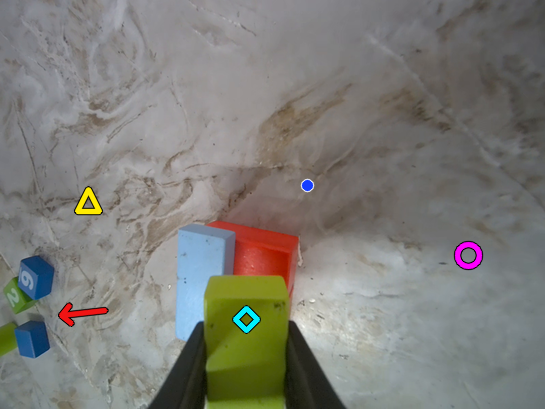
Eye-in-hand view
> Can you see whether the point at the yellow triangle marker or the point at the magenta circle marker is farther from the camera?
The point at the yellow triangle marker
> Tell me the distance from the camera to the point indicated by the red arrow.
22.1 cm
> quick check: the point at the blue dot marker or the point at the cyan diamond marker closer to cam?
The point at the cyan diamond marker
